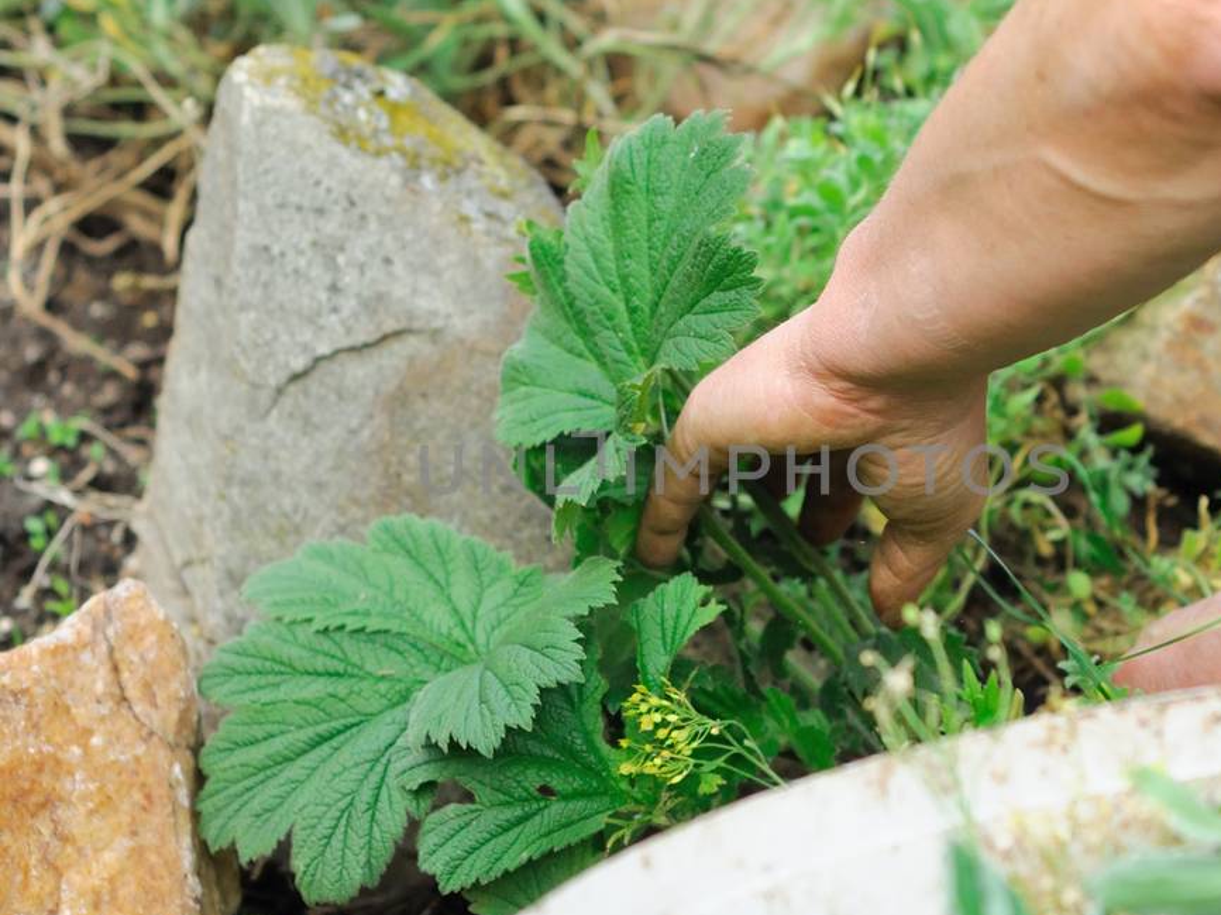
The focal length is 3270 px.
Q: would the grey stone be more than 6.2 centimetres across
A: yes
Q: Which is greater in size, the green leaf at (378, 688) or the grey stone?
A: the grey stone
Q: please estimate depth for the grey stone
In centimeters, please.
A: 115.2 centimetres
